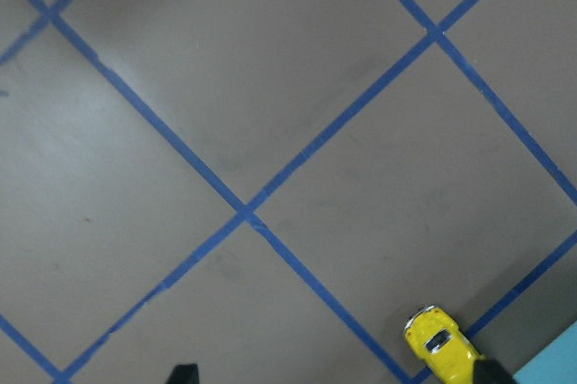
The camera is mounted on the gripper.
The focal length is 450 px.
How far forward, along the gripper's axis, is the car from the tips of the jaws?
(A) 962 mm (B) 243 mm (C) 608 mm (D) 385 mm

(B)

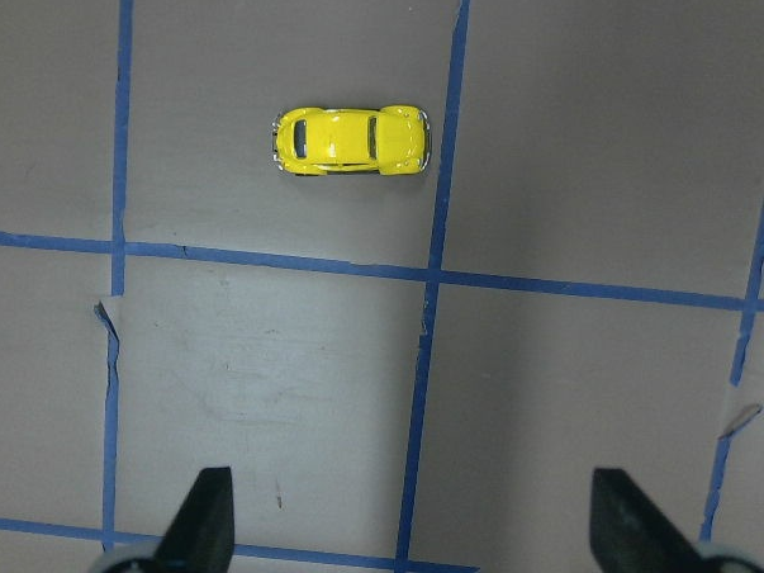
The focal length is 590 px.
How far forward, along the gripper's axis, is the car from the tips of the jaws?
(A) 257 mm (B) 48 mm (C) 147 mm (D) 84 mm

(A)

